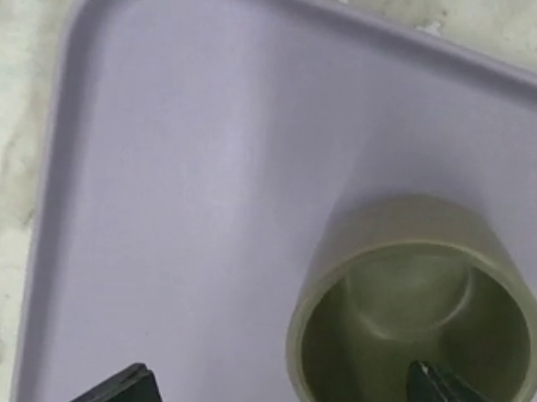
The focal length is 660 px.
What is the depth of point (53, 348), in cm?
24.4
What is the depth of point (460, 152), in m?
0.198
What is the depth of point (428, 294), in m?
0.216
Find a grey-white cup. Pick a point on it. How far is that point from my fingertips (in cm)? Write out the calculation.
Where the fingertips would meet: at (281, 376), depth ≈ 14.9 cm
Grey-white cup: at (414, 281), depth ≈ 21.5 cm
Ahead = object depth - fingertip depth = 21.5 - 14.9 = 6.6 cm
Right of the fingertips ≈ 4.0 cm
Down from the fingertips ≈ -2.3 cm
Distance = sqrt(ahead^2 + right^2 + down^2) = sqrt(6.6^2 + 4.0^2 + (-2.3)^2) = 8.1 cm
